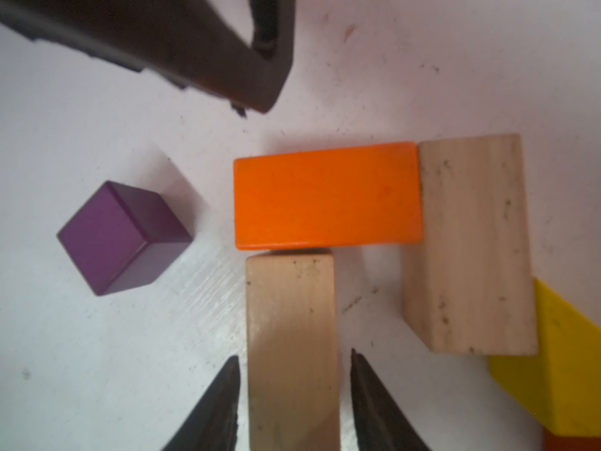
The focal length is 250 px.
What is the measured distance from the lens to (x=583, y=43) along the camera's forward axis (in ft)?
0.329

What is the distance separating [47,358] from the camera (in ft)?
0.404

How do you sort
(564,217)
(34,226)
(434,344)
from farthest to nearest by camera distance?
(34,226)
(564,217)
(434,344)

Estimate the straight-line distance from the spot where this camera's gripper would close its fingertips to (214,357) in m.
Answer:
0.043

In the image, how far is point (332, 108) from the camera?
4.37 inches

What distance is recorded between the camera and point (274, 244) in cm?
8.3

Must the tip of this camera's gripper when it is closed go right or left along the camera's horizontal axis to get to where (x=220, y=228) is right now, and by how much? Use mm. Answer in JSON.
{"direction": "left", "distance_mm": 37}

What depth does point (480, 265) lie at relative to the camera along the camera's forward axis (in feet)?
0.246

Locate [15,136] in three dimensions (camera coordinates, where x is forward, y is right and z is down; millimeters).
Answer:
(130, -148, -43)

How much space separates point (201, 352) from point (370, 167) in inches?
4.08

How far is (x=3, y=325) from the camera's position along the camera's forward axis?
0.127 meters

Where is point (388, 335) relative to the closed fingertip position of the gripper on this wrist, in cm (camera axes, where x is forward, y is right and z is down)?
(1.0, 3.6, -0.8)

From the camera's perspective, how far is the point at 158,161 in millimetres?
119

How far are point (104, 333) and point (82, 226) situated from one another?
0.184 feet

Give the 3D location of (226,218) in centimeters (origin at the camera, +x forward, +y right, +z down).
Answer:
(11.5, -3.4, -0.3)

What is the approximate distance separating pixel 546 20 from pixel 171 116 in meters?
0.164

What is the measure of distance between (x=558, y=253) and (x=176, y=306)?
160 mm

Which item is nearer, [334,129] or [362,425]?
[362,425]

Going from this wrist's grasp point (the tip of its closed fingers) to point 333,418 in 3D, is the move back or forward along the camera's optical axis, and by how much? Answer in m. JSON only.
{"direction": "back", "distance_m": 0.018}

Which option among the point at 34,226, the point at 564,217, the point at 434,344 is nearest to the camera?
the point at 434,344

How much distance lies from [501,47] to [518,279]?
90 millimetres

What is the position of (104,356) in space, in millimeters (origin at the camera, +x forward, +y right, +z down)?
(120, -93, 58)

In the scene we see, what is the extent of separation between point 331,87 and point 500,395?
136mm

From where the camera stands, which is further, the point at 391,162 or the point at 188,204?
the point at 188,204

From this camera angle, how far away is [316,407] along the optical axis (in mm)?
78

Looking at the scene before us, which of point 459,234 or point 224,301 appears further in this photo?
point 224,301

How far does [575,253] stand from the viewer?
9.8 centimetres
